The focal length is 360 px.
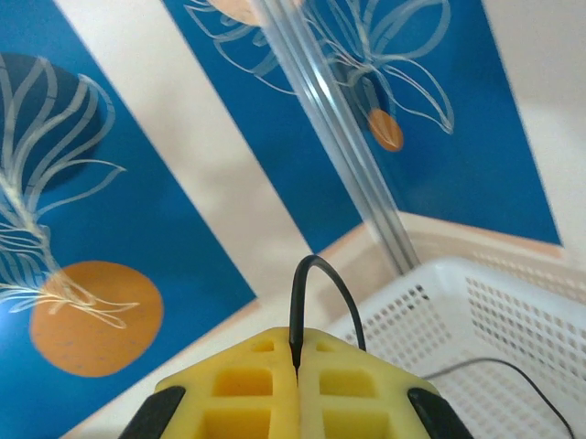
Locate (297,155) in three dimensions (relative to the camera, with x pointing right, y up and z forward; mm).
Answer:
(9, 94, 527)

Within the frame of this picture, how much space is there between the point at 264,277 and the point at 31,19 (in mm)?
428

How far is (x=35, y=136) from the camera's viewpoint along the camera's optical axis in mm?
427

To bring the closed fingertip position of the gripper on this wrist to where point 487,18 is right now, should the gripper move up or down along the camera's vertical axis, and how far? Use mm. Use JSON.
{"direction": "up", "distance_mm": 180}

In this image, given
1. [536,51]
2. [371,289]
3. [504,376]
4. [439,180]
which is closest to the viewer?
[536,51]

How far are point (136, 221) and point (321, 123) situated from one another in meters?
0.288

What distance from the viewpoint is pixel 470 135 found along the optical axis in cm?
33.9

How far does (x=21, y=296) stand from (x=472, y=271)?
54.1 centimetres

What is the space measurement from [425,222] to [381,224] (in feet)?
0.263

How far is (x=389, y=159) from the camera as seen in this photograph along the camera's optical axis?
489 millimetres

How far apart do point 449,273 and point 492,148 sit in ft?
0.516

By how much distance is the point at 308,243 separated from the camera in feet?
1.820

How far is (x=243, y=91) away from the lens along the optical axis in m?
0.490

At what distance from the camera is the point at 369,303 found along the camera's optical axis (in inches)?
16.95

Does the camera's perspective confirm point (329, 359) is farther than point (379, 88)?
No

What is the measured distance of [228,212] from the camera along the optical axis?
1.674 ft

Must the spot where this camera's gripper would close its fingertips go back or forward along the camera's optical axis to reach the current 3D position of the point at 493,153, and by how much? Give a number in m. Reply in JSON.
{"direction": "forward", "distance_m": 0.232}

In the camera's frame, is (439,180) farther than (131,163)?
No

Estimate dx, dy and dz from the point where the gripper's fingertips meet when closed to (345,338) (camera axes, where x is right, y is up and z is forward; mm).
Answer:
(62, -106, 326)

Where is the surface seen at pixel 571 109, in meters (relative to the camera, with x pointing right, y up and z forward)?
(0.193, 0.076, 0.246)

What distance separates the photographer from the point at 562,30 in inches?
8.79

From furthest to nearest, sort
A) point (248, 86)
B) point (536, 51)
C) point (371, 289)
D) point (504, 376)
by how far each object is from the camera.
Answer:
point (371, 289) → point (248, 86) → point (504, 376) → point (536, 51)

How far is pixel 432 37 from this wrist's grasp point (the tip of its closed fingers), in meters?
0.313

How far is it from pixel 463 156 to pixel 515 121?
77 millimetres

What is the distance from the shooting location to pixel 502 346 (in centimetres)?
38.4

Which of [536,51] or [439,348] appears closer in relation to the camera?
[536,51]

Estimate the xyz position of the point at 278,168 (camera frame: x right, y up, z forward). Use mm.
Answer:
(-18, 74, 522)
